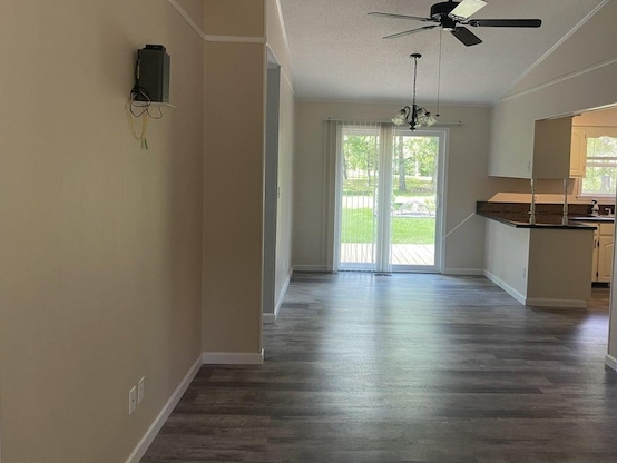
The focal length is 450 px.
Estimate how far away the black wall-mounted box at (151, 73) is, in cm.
210.0
